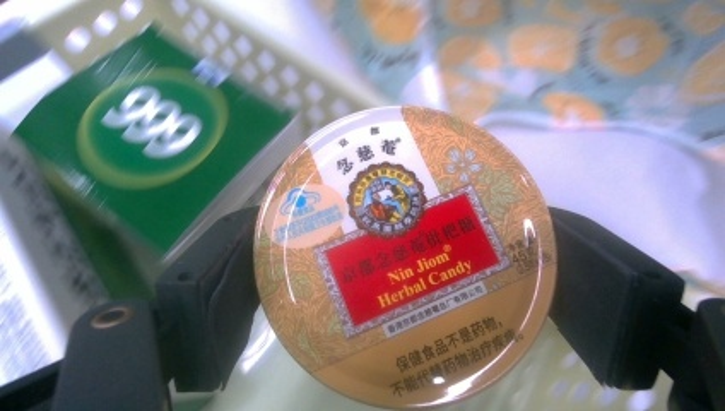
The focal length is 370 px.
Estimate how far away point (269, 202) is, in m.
0.077
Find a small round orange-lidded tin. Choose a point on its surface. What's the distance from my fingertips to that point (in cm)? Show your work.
Where the fingertips would meet: at (394, 230), depth ≈ 11.4 cm
Small round orange-lidded tin: at (406, 249), depth ≈ 7.5 cm
Ahead = object depth − fingertip depth = 7.5 − 11.4 = -3.9 cm
Right of the fingertips ≈ -0.1 cm
Down from the fingertips ≈ 0.1 cm
Distance = √(ahead² + right² + down²) = √((-3.9)² + (-0.1)² + 0.1²) = 3.9 cm
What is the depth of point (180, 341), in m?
0.065
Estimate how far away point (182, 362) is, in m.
0.066
